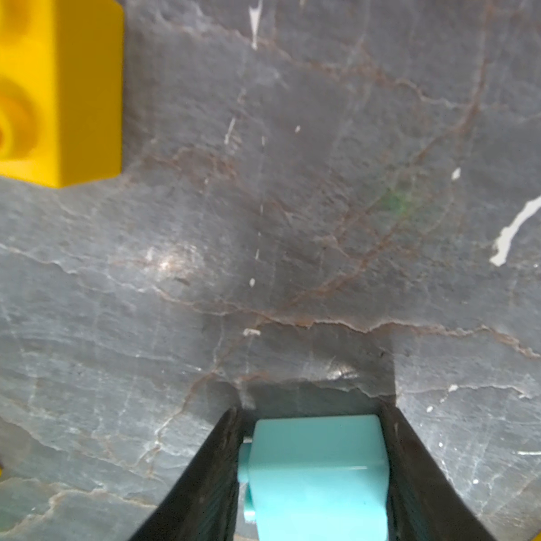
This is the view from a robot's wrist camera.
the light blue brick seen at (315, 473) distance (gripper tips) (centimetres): 1.5
